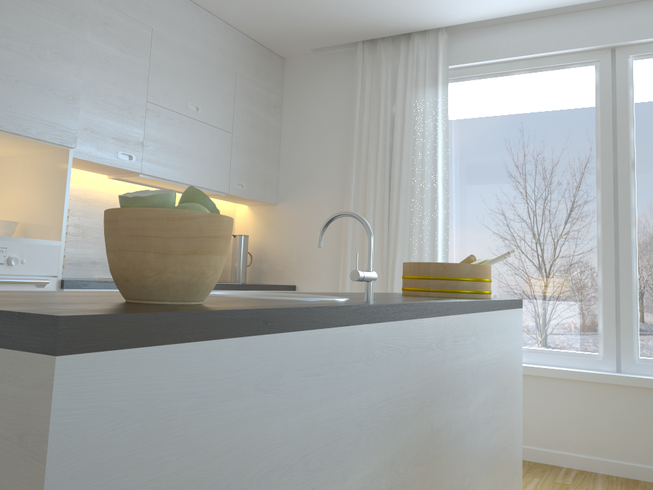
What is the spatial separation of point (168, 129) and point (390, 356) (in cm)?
261

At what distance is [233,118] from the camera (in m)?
4.11

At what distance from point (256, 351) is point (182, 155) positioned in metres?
2.95

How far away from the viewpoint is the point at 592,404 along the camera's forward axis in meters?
3.50

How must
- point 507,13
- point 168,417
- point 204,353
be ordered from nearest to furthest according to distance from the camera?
point 168,417
point 204,353
point 507,13

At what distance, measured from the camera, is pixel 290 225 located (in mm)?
4537

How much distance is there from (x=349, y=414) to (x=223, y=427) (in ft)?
1.30

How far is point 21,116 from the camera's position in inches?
98.9

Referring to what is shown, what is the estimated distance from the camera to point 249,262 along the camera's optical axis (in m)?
4.69

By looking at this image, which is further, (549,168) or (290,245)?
(290,245)

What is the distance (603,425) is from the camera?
3465 millimetres

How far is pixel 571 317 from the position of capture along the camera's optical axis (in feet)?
12.0

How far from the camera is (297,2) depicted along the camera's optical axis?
12.1ft

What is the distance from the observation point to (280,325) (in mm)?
975

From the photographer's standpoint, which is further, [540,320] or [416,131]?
[416,131]

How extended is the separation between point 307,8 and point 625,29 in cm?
192

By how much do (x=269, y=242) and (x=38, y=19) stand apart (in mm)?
2410

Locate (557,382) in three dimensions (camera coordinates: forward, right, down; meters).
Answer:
(3.59, 1.34, 0.80)

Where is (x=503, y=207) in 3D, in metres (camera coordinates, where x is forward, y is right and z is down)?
(3.89, 1.13, -0.24)

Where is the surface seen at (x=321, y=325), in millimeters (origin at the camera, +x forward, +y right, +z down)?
(1095, -9, 144)

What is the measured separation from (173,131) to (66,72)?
943 mm

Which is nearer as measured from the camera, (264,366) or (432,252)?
(264,366)

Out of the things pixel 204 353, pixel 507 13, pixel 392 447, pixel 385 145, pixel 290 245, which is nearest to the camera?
pixel 204 353
